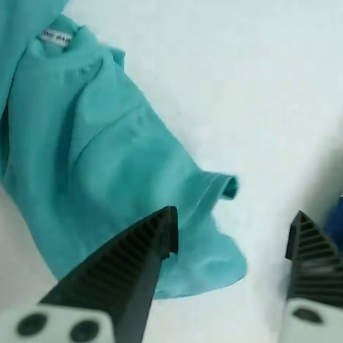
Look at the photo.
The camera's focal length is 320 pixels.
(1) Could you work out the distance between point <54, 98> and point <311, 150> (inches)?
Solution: 7.2 in
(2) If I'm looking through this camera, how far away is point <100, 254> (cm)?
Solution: 10.3 cm
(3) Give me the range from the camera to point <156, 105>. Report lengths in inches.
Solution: 9.2 in
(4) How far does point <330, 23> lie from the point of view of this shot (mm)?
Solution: 259 mm
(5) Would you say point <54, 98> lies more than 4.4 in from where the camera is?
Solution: Yes
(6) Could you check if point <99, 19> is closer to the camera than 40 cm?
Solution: Yes
